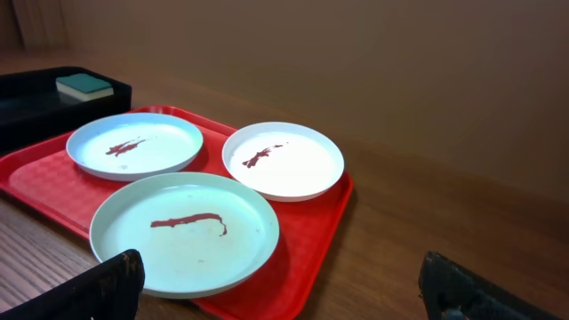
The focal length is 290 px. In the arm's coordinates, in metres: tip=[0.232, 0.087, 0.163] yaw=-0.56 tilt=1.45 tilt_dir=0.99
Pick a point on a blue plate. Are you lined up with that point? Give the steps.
Blue plate: at (184, 233)
Spot straight below the gripper: below the picture
Offset right in the picture ≈ -0.080 m
Offset up in the picture ≈ 0.158 m
Picture right, in the arm's axes = (cos(yaw), sin(yaw)) = (cos(-0.56), sin(-0.56)) = (0.847, -0.531)
Picture up, in the arm's axes = (-sin(yaw), cos(yaw)) = (0.531, 0.847)
Move = offset right × picture right + offset up × picture up = -0.080 × (0.847, -0.531) + 0.158 × (0.531, 0.847) = (0.016, 0.176) m
New position = tip + move = (0.232, 0.087) + (0.016, 0.176) = (0.248, 0.263) m
Distance to move = √(0.016² + 0.176²) = 0.177 m
Lined up (within 0.02 m)? 0.177 ≥ 0.02, so no
